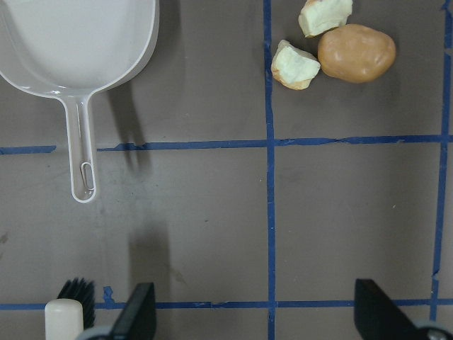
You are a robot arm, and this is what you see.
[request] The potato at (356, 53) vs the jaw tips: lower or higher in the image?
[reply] higher
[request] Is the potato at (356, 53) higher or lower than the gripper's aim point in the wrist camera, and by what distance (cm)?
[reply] up 17.1
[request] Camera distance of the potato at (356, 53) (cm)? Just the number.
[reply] 39.8
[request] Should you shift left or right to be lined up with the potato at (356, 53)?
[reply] right
